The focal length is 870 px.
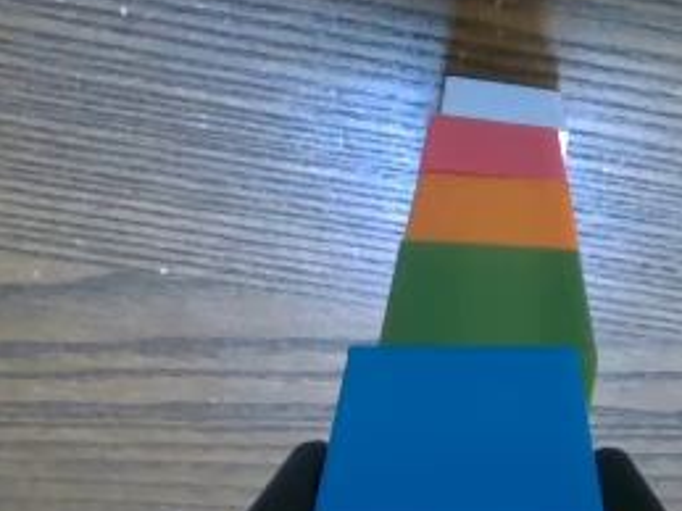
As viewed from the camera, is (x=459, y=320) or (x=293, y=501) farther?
(x=459, y=320)

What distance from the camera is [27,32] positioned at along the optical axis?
0.202 m

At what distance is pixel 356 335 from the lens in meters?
0.227

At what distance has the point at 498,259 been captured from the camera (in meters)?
0.120

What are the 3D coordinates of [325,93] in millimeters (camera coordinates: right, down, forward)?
(-3, -37, 197)

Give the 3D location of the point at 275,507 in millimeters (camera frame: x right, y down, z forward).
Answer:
(-6, 23, 80)

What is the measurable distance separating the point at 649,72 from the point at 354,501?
140 millimetres

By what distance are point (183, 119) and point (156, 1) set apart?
2.7cm

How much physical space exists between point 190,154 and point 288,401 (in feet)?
0.243

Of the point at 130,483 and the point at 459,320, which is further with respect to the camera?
the point at 130,483

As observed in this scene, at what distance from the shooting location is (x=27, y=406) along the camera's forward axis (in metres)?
0.255

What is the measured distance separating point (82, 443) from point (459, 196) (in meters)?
0.165

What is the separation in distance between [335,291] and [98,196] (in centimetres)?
6.2

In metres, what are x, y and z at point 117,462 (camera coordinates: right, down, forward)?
(-0.062, 0.059, 0.260)

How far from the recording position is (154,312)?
9.18 inches

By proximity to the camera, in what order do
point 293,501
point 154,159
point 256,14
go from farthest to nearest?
1. point 154,159
2. point 256,14
3. point 293,501

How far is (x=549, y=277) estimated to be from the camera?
4.60 inches

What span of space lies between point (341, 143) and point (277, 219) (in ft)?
0.086

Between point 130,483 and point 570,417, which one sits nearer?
point 570,417

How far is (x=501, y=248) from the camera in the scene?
0.401 ft

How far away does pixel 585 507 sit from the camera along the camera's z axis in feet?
0.243

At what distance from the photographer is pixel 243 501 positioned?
0.856ft

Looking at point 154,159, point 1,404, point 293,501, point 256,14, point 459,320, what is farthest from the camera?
point 1,404
